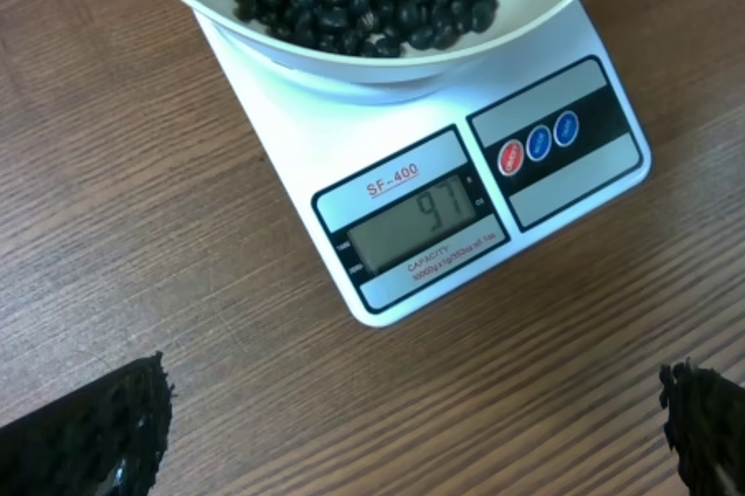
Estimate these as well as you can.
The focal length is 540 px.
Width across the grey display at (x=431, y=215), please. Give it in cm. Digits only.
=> 2.1
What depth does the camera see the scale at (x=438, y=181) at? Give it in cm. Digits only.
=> 22.5
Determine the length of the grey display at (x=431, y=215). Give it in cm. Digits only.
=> 5.1
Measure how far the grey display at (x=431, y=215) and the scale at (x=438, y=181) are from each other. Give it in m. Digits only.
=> 0.015
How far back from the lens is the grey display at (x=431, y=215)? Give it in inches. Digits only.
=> 8.8
